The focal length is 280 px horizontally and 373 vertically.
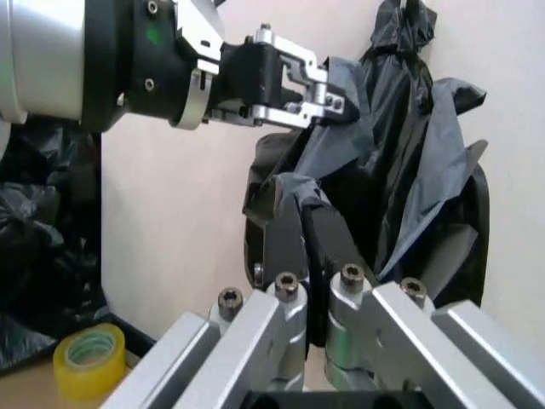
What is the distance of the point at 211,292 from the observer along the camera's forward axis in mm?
581

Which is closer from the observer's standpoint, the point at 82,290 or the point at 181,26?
the point at 181,26

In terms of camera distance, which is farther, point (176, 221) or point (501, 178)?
point (176, 221)

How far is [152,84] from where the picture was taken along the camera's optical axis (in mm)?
141

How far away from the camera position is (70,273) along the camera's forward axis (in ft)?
2.193

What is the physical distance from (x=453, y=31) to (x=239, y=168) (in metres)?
0.354

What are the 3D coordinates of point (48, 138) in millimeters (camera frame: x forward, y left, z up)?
(630, 506, 115)

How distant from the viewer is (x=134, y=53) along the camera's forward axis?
134 mm

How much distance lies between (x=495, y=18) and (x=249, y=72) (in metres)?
0.359

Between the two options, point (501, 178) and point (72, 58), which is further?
point (501, 178)

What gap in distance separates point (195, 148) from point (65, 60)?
1.422 ft

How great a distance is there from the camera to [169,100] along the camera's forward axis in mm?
151

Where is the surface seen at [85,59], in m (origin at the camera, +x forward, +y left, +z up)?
(0.119, 0.079, 0.047)

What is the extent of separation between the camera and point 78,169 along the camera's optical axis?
0.615 metres

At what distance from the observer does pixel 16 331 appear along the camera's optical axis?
1.760 feet

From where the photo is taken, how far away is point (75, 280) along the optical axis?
2.226 ft

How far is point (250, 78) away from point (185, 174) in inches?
17.08
